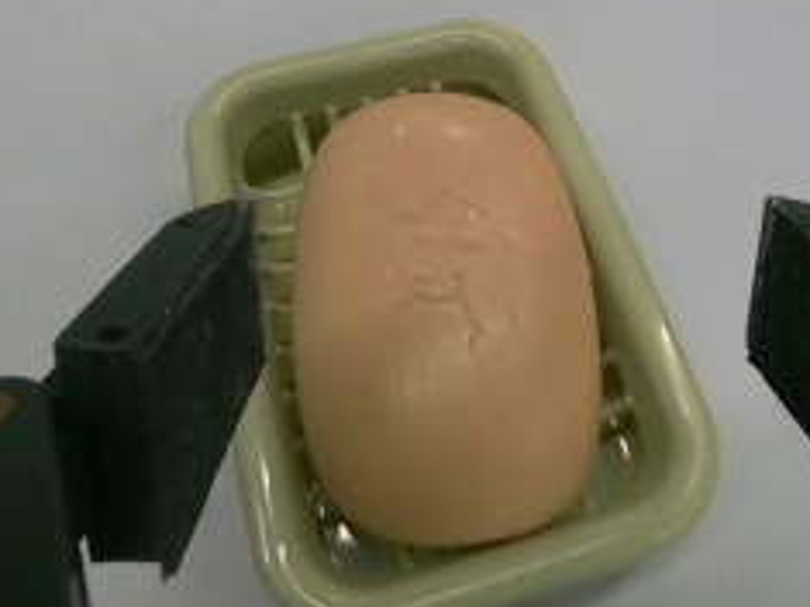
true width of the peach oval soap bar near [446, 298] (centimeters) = 5.5
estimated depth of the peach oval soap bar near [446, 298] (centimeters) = 13.3
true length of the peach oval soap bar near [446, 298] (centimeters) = 8.7
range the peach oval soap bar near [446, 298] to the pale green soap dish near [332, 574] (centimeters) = 5.0
